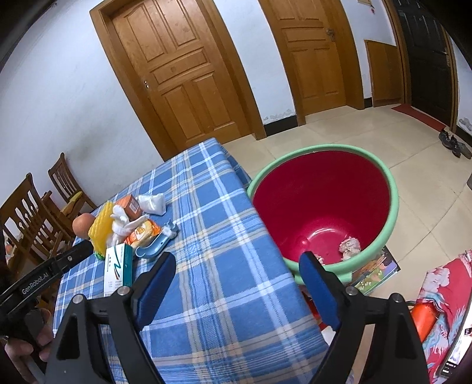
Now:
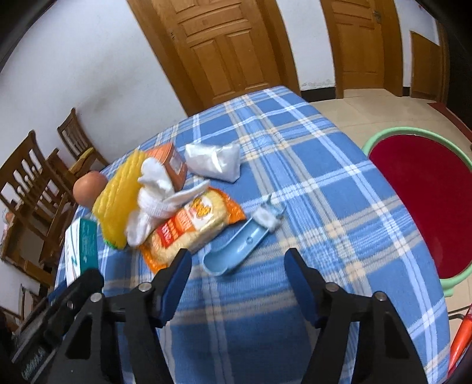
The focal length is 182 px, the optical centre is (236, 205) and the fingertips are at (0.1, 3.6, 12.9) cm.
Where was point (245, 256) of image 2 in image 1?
[159, 251]
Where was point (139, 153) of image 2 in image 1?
[109, 202]
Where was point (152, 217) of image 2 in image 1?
[119, 235]
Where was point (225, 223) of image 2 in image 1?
[152, 235]
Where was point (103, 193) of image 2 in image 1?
[93, 225]
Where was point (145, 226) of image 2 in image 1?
[115, 241]
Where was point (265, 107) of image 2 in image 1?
[193, 160]
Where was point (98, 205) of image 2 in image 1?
[90, 231]
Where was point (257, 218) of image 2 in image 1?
[164, 232]
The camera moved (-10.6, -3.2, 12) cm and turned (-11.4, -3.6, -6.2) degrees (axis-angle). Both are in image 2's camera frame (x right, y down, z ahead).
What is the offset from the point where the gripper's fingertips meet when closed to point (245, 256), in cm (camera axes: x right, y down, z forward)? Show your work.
Same point in image 1: (159, 251)
Lens distortion: too large to triangulate
Depth: about 12.7 cm
Right of the camera = (x - centre x) * depth / focal length = (245 - 236) * 12.7 / 182 = 0.6 cm
Down from the camera = (y - centre y) * depth / focal length = (256 - 205) * 12.7 / 182 = 3.6 cm
Offset = (right, down, depth) - fingertips = (0.6, 3.6, 12.7) - (0.1, 3.6, 12.9) = (0.5, 0.0, -0.2) cm
Between the fingers? yes
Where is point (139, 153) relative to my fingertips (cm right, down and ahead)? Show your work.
Same point in image 1: (109, 202)
Lens distortion: too large to triangulate
Depth: about 14.6 cm
Right of the camera: about -9.0 cm
Down from the camera: about -4.9 cm
Offset = (right, down, depth) - fingertips = (-9.0, -4.9, 14.6) - (0.1, 3.6, 12.9) = (-9.1, -8.5, 1.7) cm
Between the fingers? no
